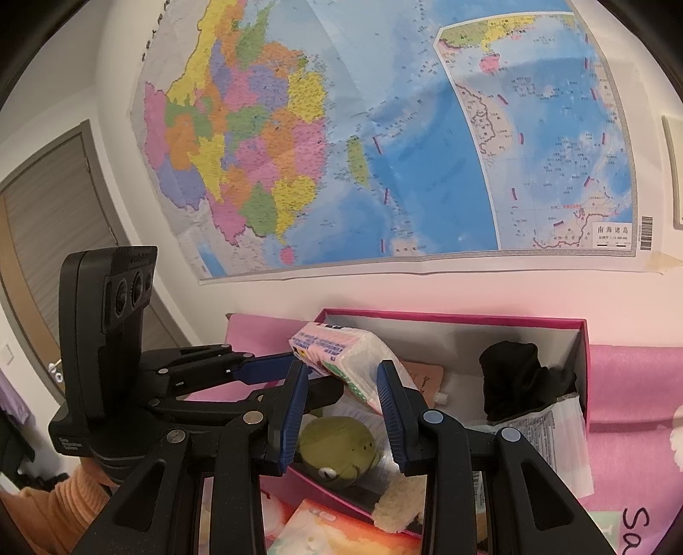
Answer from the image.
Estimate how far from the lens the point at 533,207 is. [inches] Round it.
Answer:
6 in
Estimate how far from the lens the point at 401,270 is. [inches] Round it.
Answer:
10 in
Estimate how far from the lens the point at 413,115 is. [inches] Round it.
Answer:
6 in
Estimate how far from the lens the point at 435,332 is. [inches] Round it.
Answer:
9 in
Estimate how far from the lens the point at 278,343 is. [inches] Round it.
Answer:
18 in
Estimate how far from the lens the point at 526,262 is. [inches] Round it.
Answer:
7 in
